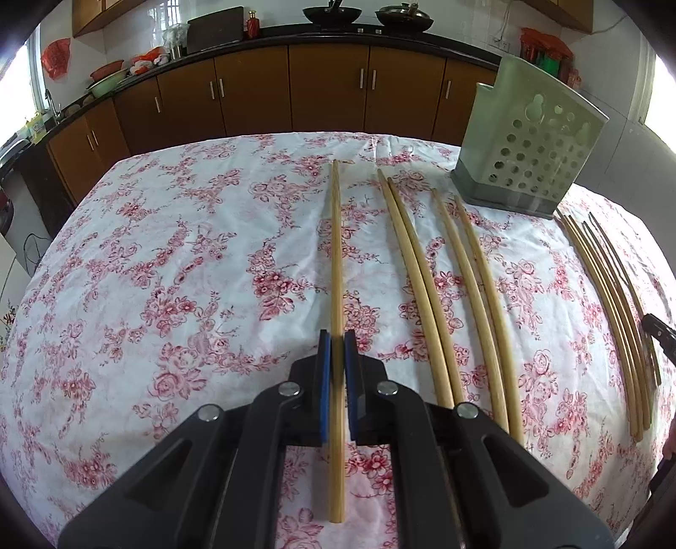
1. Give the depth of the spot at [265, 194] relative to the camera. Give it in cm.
20.2
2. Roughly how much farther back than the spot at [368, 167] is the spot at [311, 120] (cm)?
92.0
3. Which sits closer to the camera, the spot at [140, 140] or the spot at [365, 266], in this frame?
spot at [365, 266]
